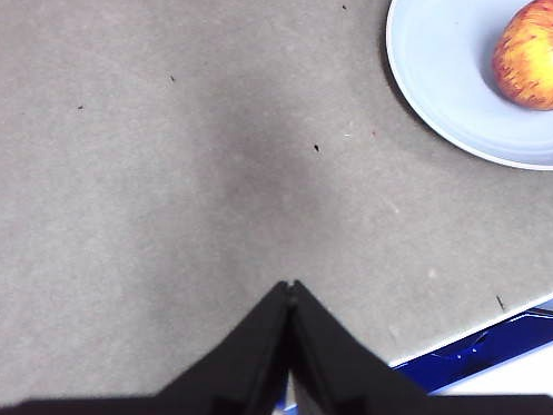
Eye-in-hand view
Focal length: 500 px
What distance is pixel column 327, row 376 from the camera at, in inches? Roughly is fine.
3 inches

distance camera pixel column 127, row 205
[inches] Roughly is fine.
14 inches

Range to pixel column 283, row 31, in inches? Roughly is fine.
15 inches

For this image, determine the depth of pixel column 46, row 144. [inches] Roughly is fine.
15 inches

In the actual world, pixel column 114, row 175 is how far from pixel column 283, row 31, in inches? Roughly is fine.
7 inches

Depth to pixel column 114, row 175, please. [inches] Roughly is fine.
14 inches

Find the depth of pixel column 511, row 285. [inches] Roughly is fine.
13 inches

